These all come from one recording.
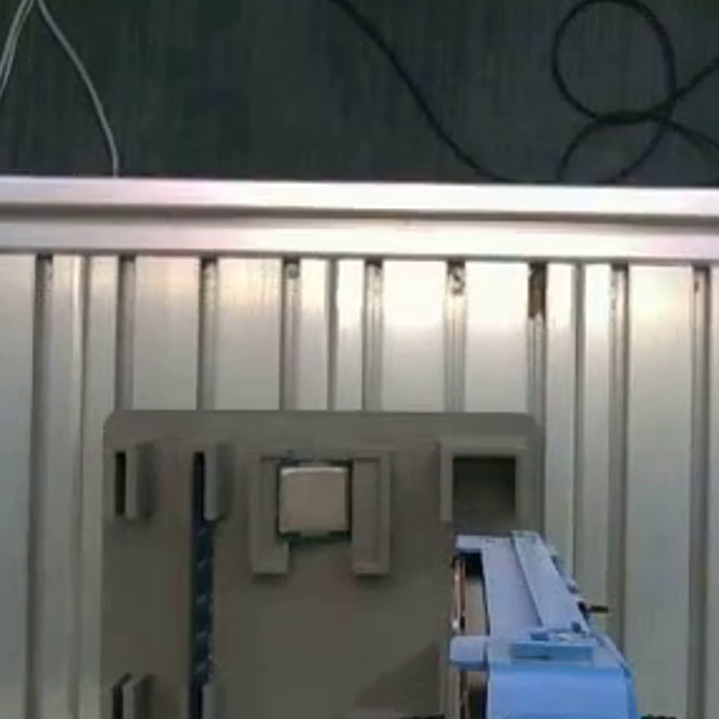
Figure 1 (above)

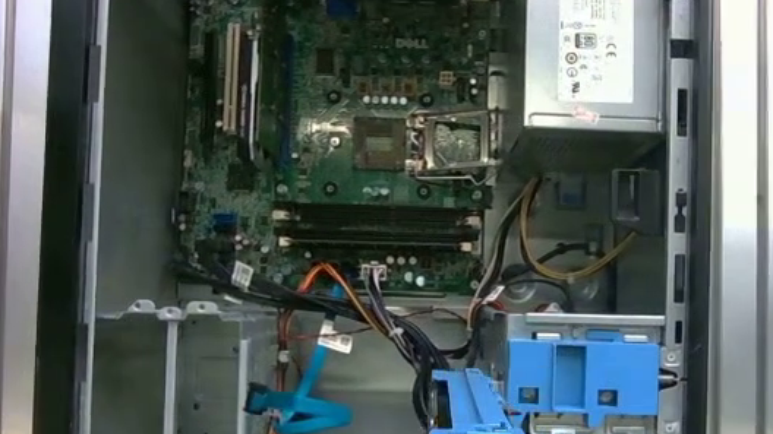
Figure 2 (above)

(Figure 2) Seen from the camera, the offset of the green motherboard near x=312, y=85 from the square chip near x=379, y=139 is 55 millimetres to the left, 45 millimetres up and 2 millimetres forward.
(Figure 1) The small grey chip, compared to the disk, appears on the left side in the image.
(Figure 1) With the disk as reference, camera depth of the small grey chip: farther.
